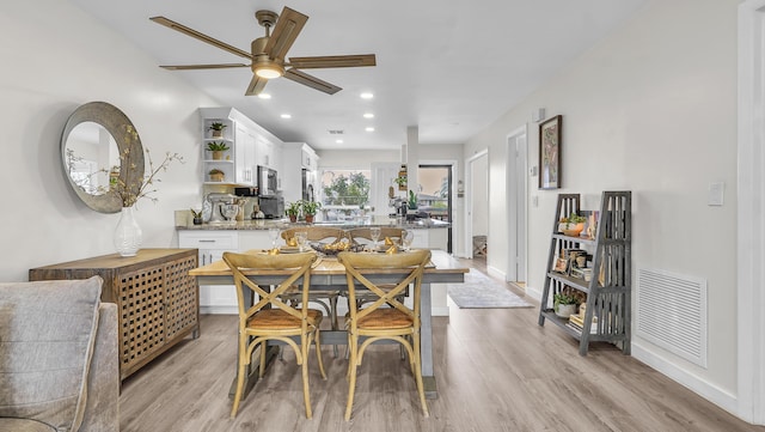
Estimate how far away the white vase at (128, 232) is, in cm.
281.1
